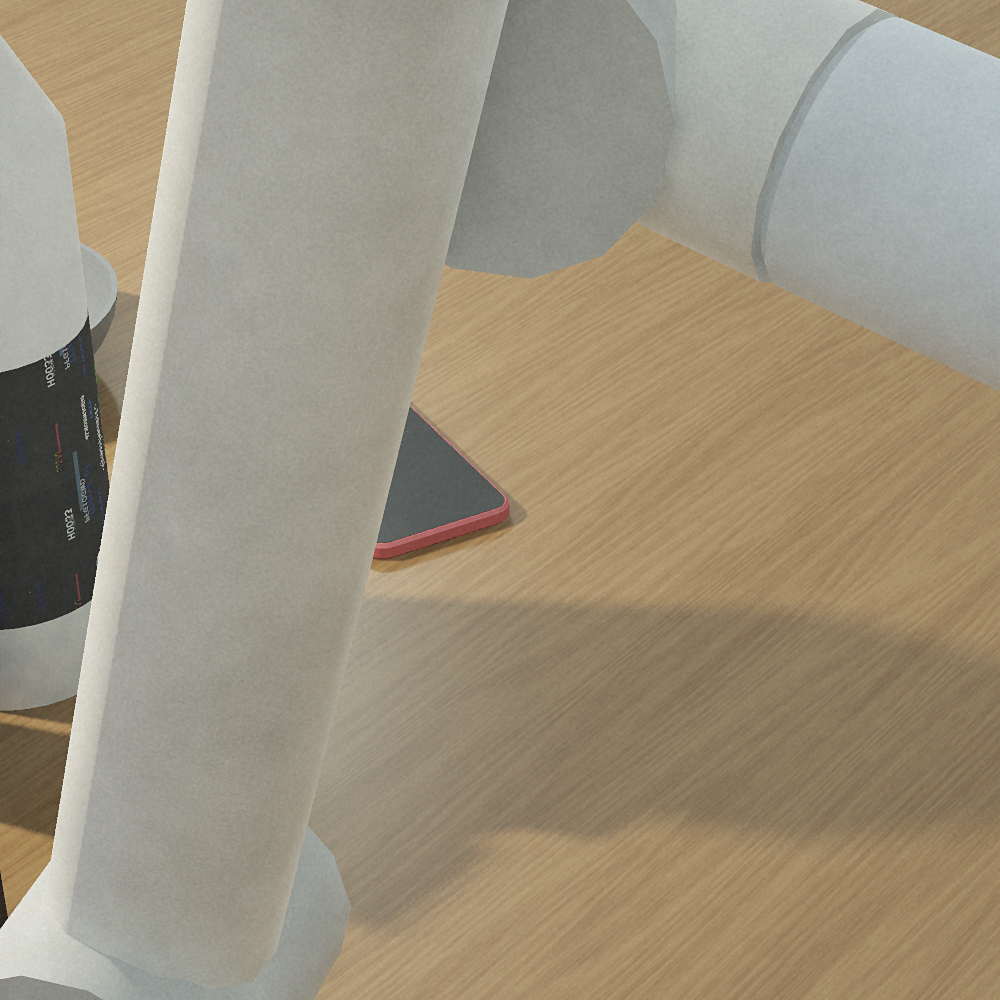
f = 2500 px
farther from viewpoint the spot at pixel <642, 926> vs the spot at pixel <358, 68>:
spot at pixel <642, 926>
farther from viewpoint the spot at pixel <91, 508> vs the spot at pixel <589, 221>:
spot at pixel <91, 508>
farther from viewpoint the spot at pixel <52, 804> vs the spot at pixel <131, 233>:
spot at pixel <131, 233>
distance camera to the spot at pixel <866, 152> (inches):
19
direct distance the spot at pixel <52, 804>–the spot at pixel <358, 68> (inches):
22
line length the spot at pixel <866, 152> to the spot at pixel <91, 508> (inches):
22
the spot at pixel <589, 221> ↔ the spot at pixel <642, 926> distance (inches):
17
